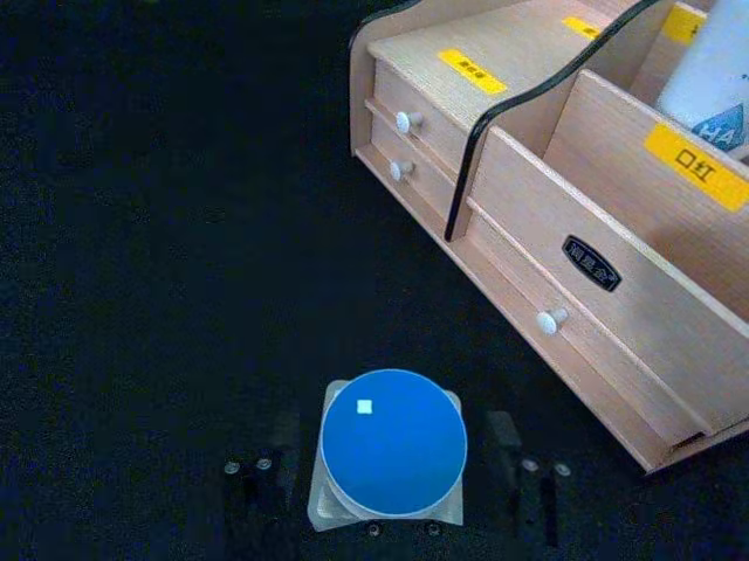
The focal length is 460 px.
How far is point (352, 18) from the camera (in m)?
0.479
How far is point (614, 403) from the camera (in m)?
0.227
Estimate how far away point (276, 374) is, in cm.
23.9
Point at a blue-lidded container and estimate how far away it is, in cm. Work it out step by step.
Location: (392, 441)
Endpoints: (317, 450), (467, 450)
Span in pixels = 467 - 317 = 150 px
Physical span ≈ 5.4 cm
Depth = focal length × physical span / span in pixels = 460 × 5.4 / 150 = 16.6 cm
